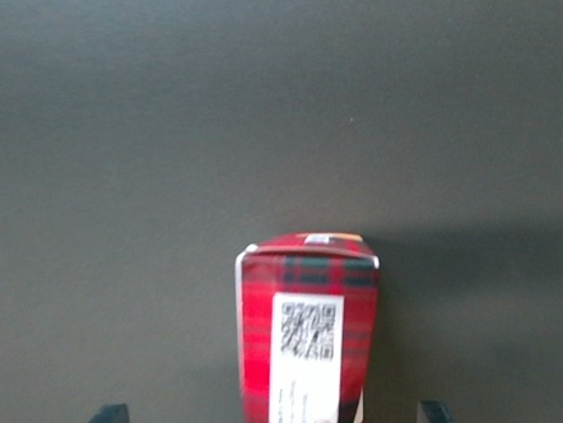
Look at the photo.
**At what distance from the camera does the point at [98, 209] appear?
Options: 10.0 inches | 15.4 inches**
10.0 inches

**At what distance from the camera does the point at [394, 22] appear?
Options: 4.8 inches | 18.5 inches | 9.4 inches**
9.4 inches

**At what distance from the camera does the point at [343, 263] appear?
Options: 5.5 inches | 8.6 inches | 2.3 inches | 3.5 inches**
5.5 inches

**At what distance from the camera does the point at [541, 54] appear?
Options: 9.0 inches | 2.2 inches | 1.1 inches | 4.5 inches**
9.0 inches

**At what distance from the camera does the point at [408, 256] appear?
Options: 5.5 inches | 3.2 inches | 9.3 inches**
9.3 inches

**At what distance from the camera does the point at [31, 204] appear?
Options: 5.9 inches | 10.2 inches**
10.2 inches

